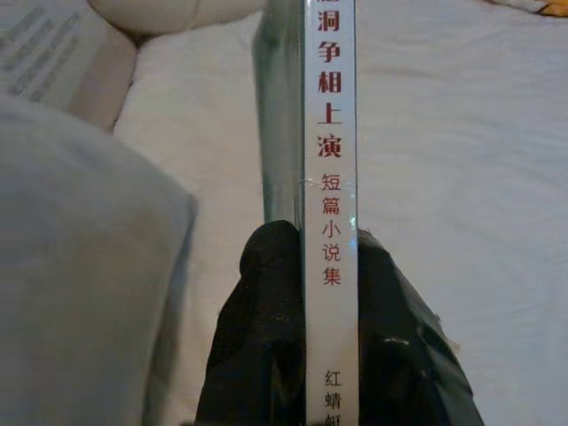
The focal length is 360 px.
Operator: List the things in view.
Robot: A book held spine-up between two black gripper fingers, a white fabric surface, and some pale cushions or pillows on the left are in view.
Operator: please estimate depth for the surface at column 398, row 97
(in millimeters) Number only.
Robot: 513
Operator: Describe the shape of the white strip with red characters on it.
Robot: It is a long, narrow, upright rectangle.
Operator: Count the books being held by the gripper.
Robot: One book.
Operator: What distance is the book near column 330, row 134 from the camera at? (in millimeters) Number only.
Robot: 68
